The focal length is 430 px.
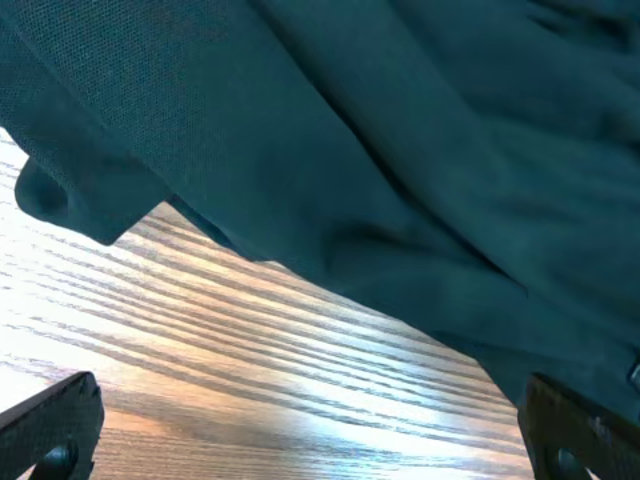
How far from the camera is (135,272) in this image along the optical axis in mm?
213

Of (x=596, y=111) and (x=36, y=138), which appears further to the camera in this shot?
(x=596, y=111)

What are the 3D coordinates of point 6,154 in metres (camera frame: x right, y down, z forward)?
(-0.136, -0.037, 0.183)

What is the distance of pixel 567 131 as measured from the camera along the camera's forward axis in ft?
0.803

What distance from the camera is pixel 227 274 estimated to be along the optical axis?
0.226 m

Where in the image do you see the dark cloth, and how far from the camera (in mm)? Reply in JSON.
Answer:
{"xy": [420, 175], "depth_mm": 225}

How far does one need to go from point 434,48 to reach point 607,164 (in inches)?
5.00

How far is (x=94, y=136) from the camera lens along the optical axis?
186 millimetres

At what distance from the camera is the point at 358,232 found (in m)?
0.231

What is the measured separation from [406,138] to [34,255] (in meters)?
0.187

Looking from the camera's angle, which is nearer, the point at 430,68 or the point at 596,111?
the point at 430,68

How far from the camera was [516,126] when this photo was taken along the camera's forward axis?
0.238 m

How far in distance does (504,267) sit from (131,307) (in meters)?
0.206

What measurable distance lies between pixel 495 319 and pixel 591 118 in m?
0.126

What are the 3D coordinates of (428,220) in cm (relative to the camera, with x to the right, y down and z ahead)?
(5.9, -1.1, 23.8)

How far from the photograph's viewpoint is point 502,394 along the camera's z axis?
307mm

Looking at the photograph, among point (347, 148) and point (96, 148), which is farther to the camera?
point (347, 148)

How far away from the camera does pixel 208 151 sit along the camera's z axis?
0.627ft
